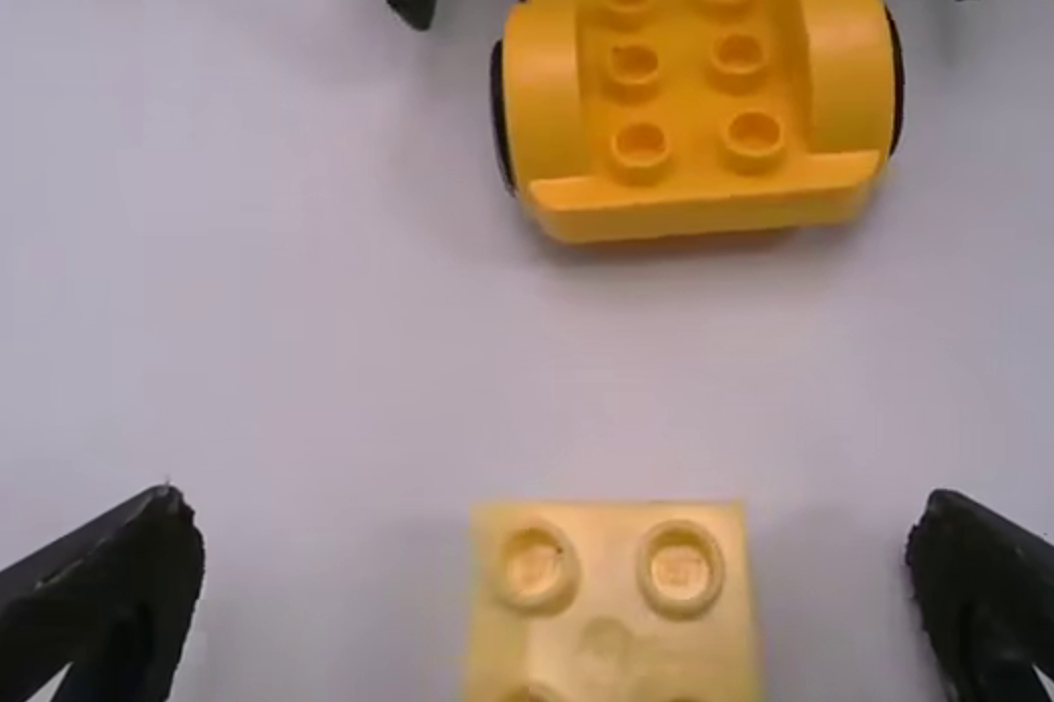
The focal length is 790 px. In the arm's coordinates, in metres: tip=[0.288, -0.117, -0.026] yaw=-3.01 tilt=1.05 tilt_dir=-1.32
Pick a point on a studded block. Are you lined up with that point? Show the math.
Studded block: pixel (610, 618)
Spot straight below the gripper: (550, 537)
Offset right in the image ≈ 0.008 m
Offset up in the image ≈ -0.010 m
Image right, in the arm's axes = (cos(yaw), sin(yaw)) = (cos(-3.01), sin(-3.01)) = (-0.991, -0.131)
Image up, in the arm's axes = (-sin(yaw), cos(yaw)) = (0.131, -0.991)
Move = offset right * image right + offset up * image up = 0.008 * (-0.991, -0.131) + (-0.010) * (0.131, -0.991) = (-0.009, 0.009) m
Target = tip + move = (0.288, -0.117) + (-0.009, 0.009) = (0.279, -0.108) m
Length of the move = sqrt((-0.009)^2 + 0.009^2) = 0.013 m
Lined up (within 0.02 m)? 0.013 < 0.02, so yes
